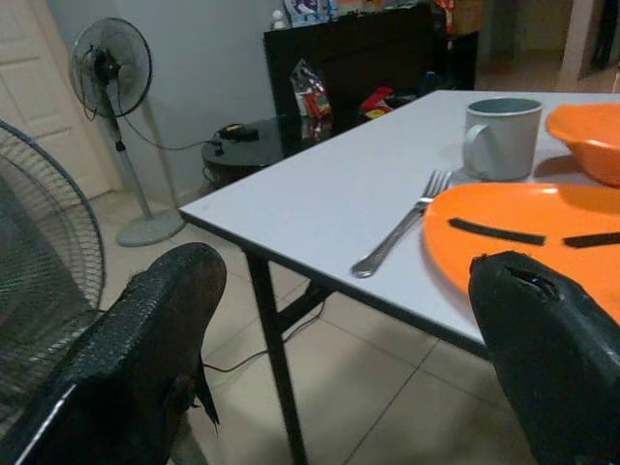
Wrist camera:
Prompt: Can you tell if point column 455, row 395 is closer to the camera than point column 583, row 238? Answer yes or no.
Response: no

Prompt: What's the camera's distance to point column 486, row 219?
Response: Point column 486, row 219 is at a depth of 0.382 meters.

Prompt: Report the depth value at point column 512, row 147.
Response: Seen from the camera, point column 512, row 147 lies at a depth of 0.435 meters.

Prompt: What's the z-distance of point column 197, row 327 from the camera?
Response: The depth at point column 197, row 327 is 0.081 meters.

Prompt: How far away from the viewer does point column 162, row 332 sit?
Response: Seen from the camera, point column 162, row 332 lies at a depth of 0.066 meters.

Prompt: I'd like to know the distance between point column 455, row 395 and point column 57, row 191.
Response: distance from point column 455, row 395 to point column 57, row 191 is roughly 0.918 meters

